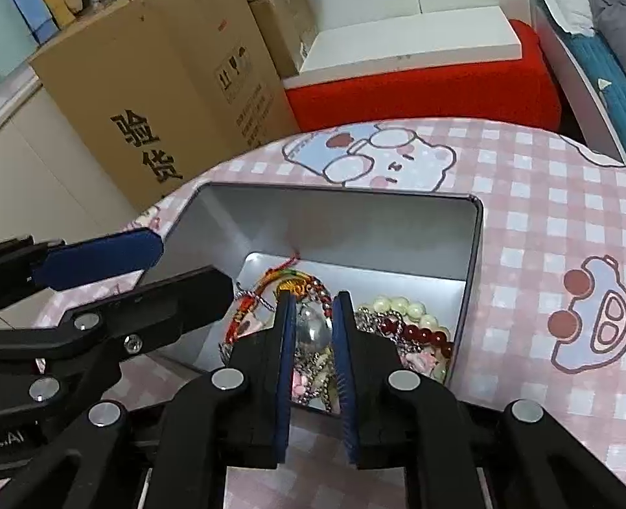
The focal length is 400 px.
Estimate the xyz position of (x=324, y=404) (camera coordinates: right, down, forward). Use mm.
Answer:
(5, 71, 180)

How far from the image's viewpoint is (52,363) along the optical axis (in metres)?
0.077

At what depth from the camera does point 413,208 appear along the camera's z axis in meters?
0.163

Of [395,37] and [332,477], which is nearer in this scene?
[332,477]

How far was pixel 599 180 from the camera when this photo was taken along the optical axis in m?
0.201

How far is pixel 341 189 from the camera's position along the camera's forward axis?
17.1cm

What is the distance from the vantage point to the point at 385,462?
73 millimetres

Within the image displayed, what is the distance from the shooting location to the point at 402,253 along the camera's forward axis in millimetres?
194

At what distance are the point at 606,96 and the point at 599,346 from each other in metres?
0.732

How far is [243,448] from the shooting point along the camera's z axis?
70mm

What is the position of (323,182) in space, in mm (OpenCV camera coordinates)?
(7, -49, 272)

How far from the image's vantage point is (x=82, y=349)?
0.275 ft

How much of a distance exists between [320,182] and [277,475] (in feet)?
0.616

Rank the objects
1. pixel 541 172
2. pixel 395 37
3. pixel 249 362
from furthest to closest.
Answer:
pixel 395 37, pixel 541 172, pixel 249 362

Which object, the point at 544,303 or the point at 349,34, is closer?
the point at 544,303

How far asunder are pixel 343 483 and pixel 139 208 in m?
1.086

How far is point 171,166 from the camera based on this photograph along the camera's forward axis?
2.926 feet

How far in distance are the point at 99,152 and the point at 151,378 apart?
2.933 feet

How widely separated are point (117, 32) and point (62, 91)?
276mm

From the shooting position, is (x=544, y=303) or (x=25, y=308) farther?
(x=25, y=308)

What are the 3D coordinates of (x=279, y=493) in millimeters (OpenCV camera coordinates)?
(-15, 112, 162)

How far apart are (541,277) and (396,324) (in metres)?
0.080

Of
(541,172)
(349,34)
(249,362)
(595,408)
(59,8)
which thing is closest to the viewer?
(249,362)
